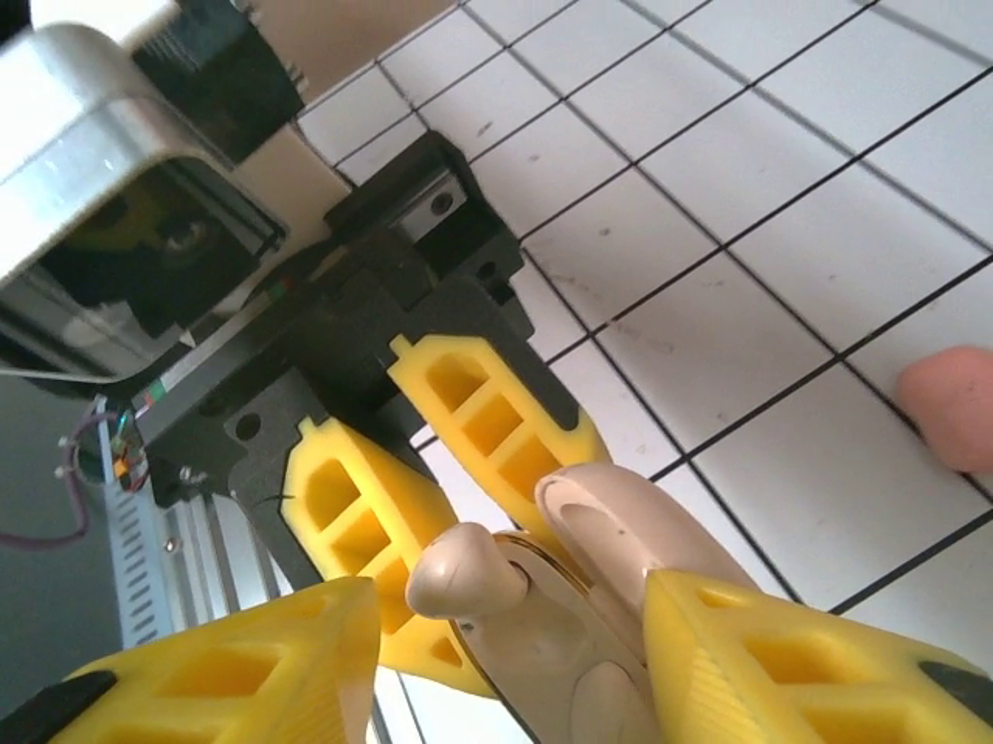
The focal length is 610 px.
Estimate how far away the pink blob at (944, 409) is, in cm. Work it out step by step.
Physical size: about 5.5 cm
Opposite edges: (944, 351), (944, 462)
Apparent size = 462 - 351 = 111 px
Depth = focal length * physical size / apparent size = 610 * 5.5 / 111 = 30.2 cm
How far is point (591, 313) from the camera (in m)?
0.397
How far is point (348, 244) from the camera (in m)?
0.137
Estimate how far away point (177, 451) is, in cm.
13.3
